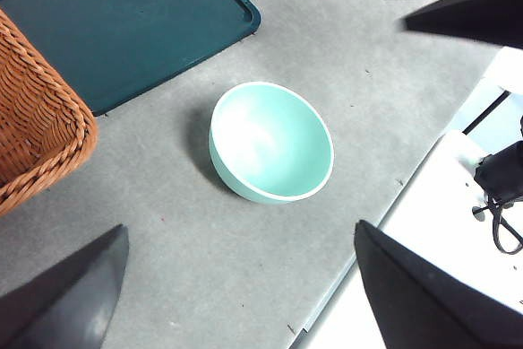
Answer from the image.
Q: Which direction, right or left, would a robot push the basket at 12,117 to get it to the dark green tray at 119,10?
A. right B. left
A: A
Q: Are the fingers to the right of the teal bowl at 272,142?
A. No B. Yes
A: A
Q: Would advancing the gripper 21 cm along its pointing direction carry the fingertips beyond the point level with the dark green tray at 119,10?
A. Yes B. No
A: B
